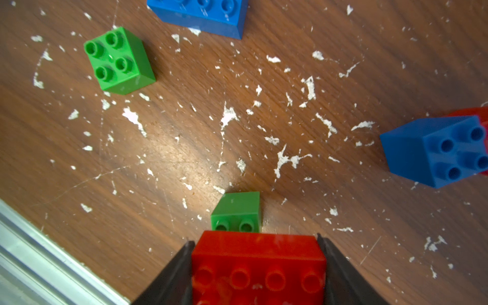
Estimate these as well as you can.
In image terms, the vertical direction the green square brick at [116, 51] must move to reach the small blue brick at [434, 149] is down.
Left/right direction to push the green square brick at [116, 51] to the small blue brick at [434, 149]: right.
